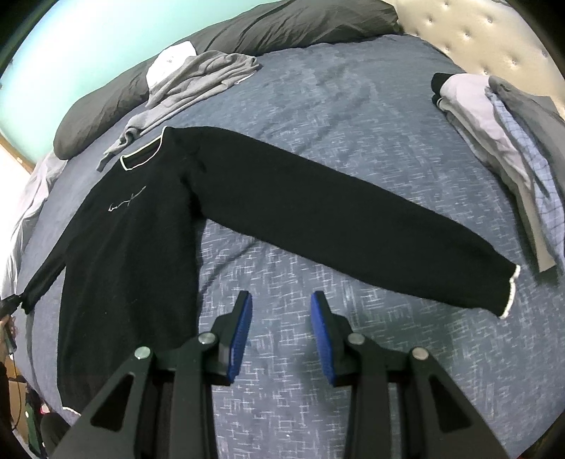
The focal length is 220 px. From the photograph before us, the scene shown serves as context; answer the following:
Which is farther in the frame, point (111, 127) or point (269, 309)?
point (111, 127)

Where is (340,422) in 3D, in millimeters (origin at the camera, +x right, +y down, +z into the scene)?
(51, 155, 134)

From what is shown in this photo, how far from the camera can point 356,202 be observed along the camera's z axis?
0.750 ft

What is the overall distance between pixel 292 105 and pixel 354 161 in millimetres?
204

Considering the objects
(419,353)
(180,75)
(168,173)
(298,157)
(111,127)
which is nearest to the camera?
(419,353)

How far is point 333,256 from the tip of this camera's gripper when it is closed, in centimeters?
9.8

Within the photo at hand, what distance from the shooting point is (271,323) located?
0.20 metres

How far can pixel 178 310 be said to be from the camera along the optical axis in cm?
22.2

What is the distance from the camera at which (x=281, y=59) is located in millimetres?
531

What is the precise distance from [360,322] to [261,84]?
56.7 cm

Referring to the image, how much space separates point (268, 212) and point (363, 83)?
0.40m

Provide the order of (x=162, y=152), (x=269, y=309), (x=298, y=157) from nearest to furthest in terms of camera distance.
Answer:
(x=269, y=309), (x=298, y=157), (x=162, y=152)

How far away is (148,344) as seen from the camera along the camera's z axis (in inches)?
7.99

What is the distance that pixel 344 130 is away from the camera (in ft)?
0.99

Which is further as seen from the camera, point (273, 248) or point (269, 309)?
point (273, 248)

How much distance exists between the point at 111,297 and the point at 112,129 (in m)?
0.87

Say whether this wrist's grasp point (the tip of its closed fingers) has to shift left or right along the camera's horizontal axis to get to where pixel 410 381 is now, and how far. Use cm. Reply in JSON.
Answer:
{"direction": "right", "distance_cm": 4.6}

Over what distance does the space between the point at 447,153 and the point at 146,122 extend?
2.521ft

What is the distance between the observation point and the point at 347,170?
10.44 inches

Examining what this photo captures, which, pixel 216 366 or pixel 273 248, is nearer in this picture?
pixel 216 366

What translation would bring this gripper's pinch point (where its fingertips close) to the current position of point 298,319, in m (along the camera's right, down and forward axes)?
(0.015, 0.036, 0.069)

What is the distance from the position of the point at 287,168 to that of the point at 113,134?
0.84 m

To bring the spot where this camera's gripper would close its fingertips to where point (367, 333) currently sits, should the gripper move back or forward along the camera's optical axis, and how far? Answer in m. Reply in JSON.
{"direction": "forward", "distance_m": 0.041}

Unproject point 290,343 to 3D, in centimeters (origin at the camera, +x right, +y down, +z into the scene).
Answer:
(0.8, 9.4, 18.7)

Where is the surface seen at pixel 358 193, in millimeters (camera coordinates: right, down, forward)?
(88, -56, 232)

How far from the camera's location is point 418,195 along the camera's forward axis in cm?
22.0

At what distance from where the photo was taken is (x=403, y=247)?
19.4 cm
